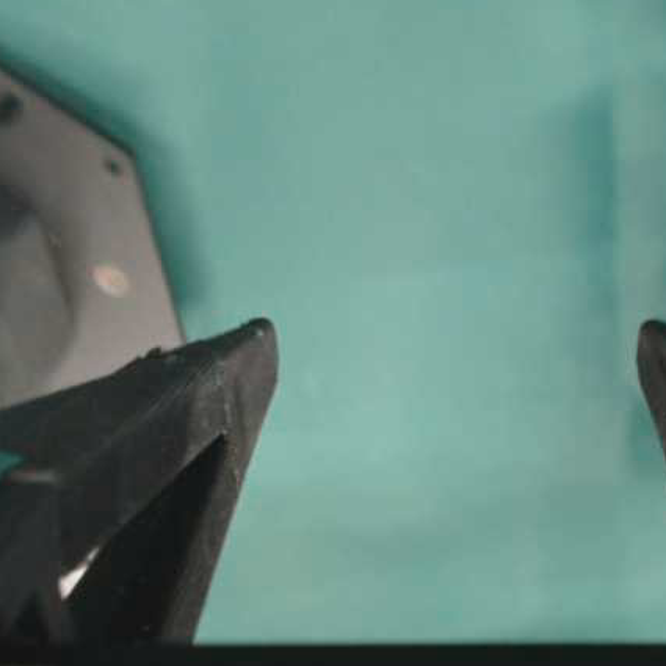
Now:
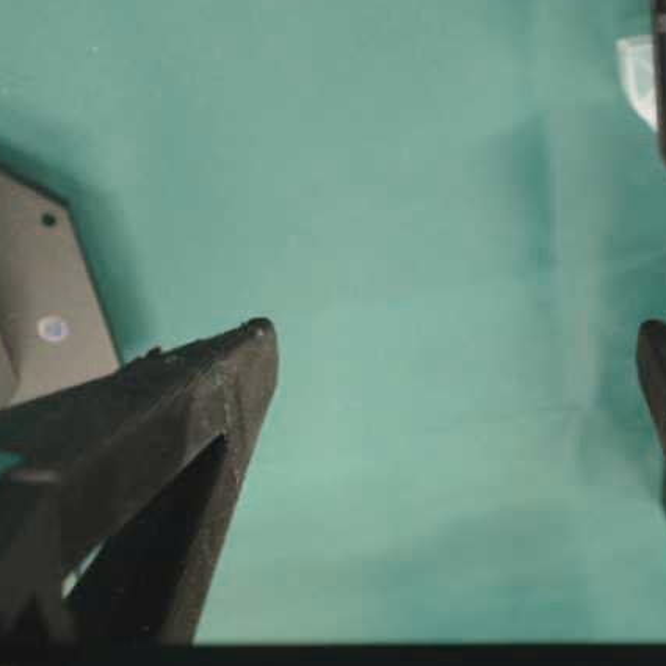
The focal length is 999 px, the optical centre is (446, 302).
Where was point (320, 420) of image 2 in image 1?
[368, 390]
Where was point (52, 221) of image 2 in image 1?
[116, 170]
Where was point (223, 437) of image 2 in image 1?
on the gripper
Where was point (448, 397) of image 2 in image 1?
[499, 373]
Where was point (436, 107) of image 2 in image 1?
[504, 72]
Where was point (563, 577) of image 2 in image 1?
[603, 567]
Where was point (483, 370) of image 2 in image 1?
[535, 347]
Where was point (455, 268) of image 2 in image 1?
[513, 240]
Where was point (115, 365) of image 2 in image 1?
[167, 320]
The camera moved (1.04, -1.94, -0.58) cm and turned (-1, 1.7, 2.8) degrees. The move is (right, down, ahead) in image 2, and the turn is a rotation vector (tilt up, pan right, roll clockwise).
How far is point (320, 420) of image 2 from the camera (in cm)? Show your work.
Same point in image 1: (368, 390)
Lens distortion: small
Without the rotation = (368, 390) rotated by (1, -1.7, -2.8) degrees = (342, 377)
Shift in y = 377 - 420 = -43 px
Pixels from centre = 377 - 302 = 75 px
Depth = (focal length * move down - pixels from centre * move ahead) / shift = (999 * (-1.94) - 75 * (-0.58)) / (-43) = (-1938.06 - (-43.5)) / (-43) = -1894.56 / (-43) = 44.1 cm
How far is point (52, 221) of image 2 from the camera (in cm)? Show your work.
Same point in image 1: (116, 170)
Lens distortion: small
Without the rotation = (116, 170) rotated by (1, -1.7, -2.8) degrees = (75, 168)
Shift in y = 168 - 221 = -53 px
Pixels from centre = 168 - 302 = -134 px
Depth = (focal length * move down - pixels from centre * move ahead) / shift = (999 * (-1.94) - (-134) * (-0.58)) / (-53) = (-1938.06 - 77.72) / (-53) = -2015.78 / (-53) = 38.0 cm
